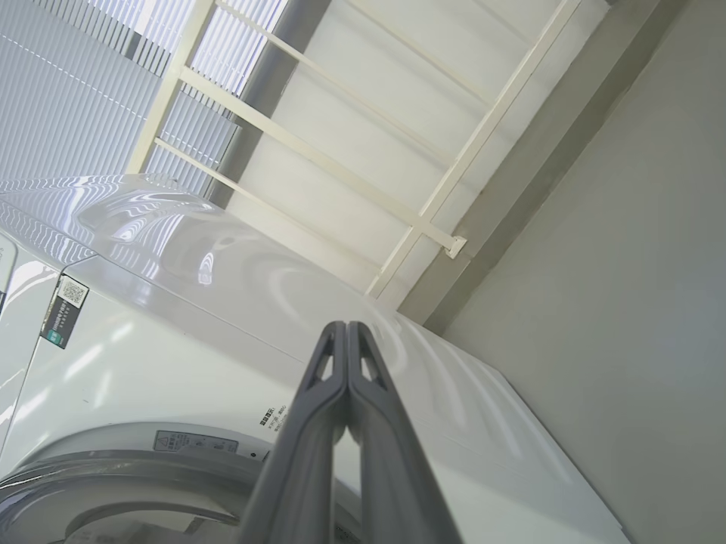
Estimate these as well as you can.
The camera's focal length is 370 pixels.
closest between the point at (206, 119) and the point at (166, 301) = the point at (166, 301)
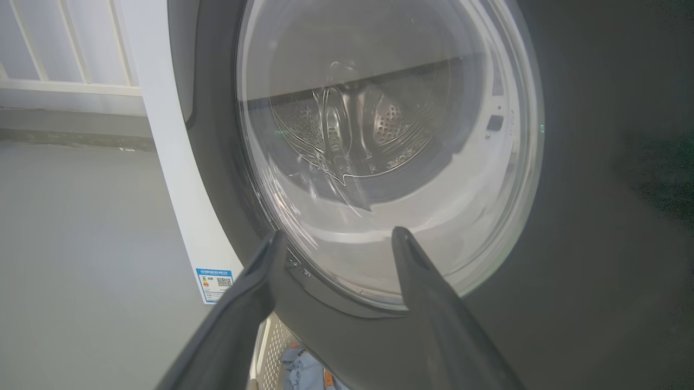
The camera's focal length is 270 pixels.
closest between the point at (112, 67) and the point at (126, 247) = the point at (126, 247)
